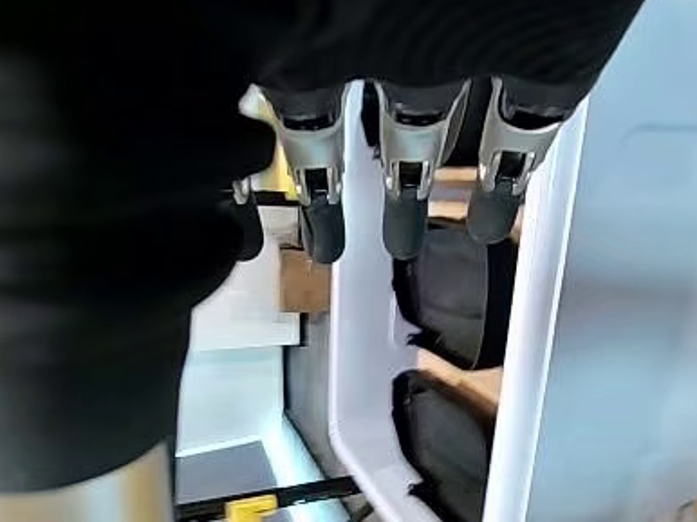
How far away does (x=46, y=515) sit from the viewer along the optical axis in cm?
6.7

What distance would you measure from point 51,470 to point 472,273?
0.471 meters

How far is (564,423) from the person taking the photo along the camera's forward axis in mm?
401

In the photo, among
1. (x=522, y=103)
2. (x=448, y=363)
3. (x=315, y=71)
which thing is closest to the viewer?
(x=315, y=71)

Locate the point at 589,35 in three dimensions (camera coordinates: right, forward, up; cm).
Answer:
(3.3, 8.3, 3.1)

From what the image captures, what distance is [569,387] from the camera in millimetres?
396

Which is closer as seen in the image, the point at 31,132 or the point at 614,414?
the point at 31,132

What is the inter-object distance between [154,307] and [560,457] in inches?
16.39

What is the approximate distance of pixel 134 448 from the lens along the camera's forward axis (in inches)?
2.76

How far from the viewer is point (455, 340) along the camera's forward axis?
538 mm

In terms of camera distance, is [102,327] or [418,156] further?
[418,156]

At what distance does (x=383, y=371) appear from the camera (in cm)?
68.6

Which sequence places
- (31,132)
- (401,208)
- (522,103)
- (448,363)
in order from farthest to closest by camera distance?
1. (448,363)
2. (401,208)
3. (522,103)
4. (31,132)

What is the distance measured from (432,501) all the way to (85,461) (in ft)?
1.897

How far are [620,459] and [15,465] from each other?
0.481 m

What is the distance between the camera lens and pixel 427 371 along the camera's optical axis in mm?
612

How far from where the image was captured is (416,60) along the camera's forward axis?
0.271ft

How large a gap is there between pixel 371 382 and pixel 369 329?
0.067 meters

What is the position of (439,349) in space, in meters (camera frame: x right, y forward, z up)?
(0.093, 0.570, -0.091)

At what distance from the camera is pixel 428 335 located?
0.592 m

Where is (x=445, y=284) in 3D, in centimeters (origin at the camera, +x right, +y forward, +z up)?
(9.4, 55.5, -2.4)

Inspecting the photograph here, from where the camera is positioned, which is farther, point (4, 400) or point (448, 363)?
point (448, 363)

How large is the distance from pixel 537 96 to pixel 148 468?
8.9cm
